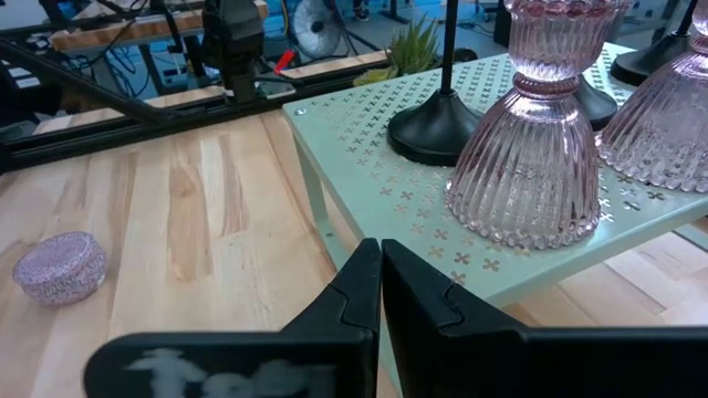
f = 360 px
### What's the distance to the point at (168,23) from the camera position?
1357 mm

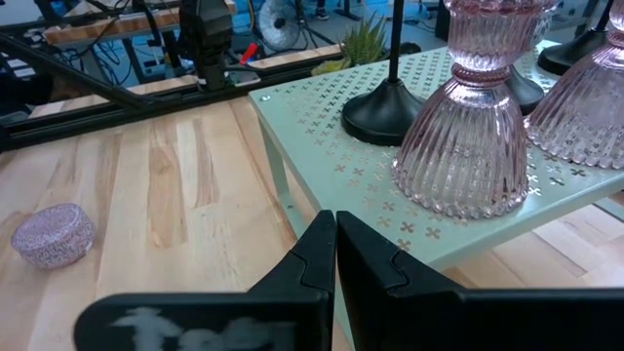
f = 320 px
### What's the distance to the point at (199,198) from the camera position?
387 mm

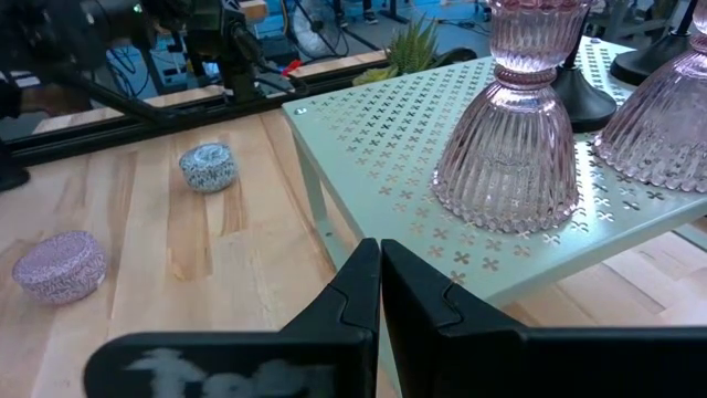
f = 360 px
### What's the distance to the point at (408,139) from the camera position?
231 mm

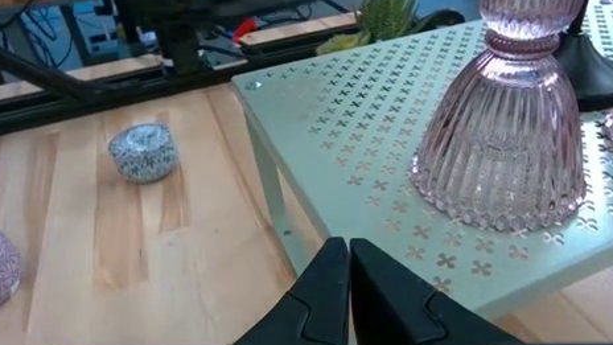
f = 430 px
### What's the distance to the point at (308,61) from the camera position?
301 mm

